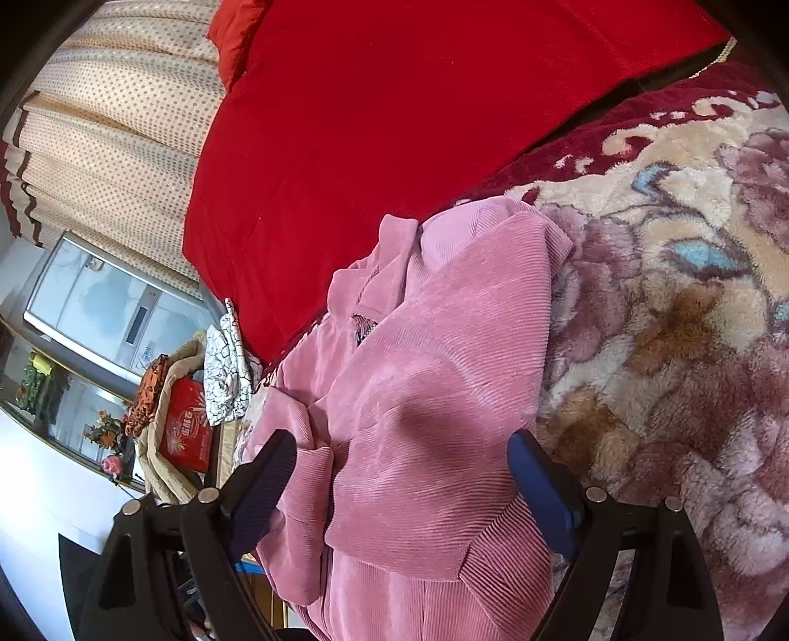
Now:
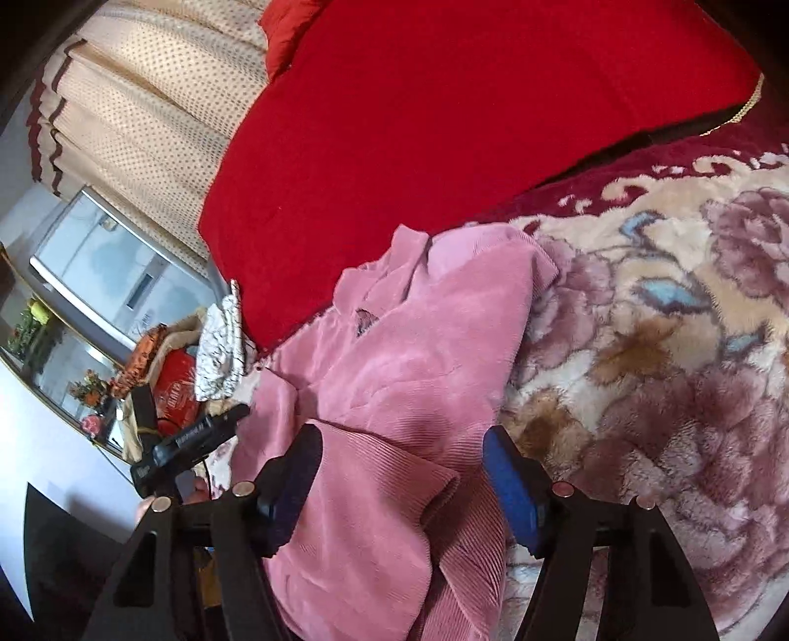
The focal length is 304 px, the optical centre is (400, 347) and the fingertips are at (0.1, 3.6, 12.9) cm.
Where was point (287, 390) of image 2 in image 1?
[296, 408]
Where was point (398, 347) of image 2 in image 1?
[403, 357]
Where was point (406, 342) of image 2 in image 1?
[411, 350]
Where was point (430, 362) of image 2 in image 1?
[442, 371]
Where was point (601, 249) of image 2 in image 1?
[616, 211]
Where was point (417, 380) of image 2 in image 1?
[430, 394]
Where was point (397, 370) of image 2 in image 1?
[406, 385]
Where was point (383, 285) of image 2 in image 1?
[376, 284]
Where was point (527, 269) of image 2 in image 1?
[541, 247]
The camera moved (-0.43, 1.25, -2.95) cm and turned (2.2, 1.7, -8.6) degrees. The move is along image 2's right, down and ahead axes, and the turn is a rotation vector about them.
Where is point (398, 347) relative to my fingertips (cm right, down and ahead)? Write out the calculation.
Match in image 1: (403, 357)
Lens distortion: small
Corrected for the turn = (403, 357) rotated by (-2.2, -1.7, 8.6) degrees = (392, 368)
Parallax in y = 368 - 347 = 21 px
Pixels from centre = 368 - 347 = 21 px
Depth = (focal length * move down - pixels from centre * move ahead) / parallax = (304 * 1.25 - 21 * (-2.95)) / 21 = (380 - (-61.95)) / 21 = 441.95 / 21 = 21.0 cm
Right of the camera = (x - centre x) * depth / focal length = (398 - 400) * 21.0 / 304 = -0.1 cm
Down from the camera = (y - centre y) * depth / focal length = (347 - 347) * 21.0 / 304 = 0.0 cm
From the fingertips = (right, down, depth) - fingertips = (-0.1, 0.0, 21.0) - (0.1, 3.6, 12.9) = (-0.2, -3.6, 8.1) cm
Would the fingertips close on that exact spot? no
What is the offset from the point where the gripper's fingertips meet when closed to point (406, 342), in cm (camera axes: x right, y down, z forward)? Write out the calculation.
Match in image 1: (411, 350)
Lens distortion: small
Corrected for the turn = (411, 350) rotated by (-2.2, -1.7, 8.6) degrees = (401, 363)
Parallax in y = 363 - 342 = 21 px
Pixels from centre = 363 - 347 = 16 px
Depth = (focal length * move down - pixels from centre * move ahead) / parallax = (304 * 1.25 - 16 * (-2.95)) / 21 = (380 - (-47.2)) / 21 = 427.2 / 21 = 20.3 cm
Right of the camera = (x - centre x) * depth / focal length = (406 - 400) * 20.3 / 304 = 0.4 cm
Down from the camera = (y - centre y) * depth / focal length = (342 - 347) * 20.3 / 304 = -0.3 cm
From the fingertips = (right, down, depth) - fingertips = (0.4, -0.3, 20.3) - (0.1, 3.6, 12.9) = (0.3, -3.9, 7.4) cm
Would the fingertips close on that exact spot? no
